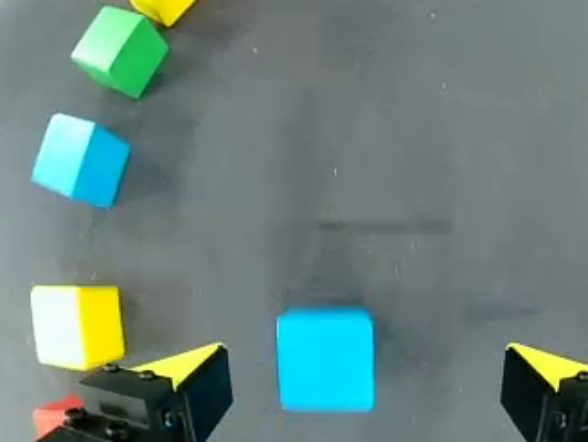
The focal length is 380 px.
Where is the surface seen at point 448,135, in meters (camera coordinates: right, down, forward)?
(0.062, -0.035, 0.142)

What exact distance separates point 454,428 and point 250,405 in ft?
0.27

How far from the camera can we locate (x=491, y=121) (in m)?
0.14

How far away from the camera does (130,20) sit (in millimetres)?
141

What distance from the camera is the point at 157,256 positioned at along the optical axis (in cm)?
15.5

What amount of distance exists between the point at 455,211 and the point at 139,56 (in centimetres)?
15.4

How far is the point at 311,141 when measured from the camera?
15.1 centimetres

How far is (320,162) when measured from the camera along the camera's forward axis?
0.15m

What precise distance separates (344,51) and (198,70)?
67 mm

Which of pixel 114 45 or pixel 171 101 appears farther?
pixel 171 101

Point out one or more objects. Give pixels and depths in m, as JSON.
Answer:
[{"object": "blue cube", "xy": [328, 358], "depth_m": 0.110}]

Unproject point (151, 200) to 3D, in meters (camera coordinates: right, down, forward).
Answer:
(-0.063, -0.009, 0.158)

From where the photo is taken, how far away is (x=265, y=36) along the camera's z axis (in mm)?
161

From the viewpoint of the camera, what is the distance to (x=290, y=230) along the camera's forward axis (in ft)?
0.48

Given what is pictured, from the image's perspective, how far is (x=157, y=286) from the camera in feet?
0.50

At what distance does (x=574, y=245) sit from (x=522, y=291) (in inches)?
1.28

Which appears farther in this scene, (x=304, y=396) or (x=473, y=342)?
(x=473, y=342)
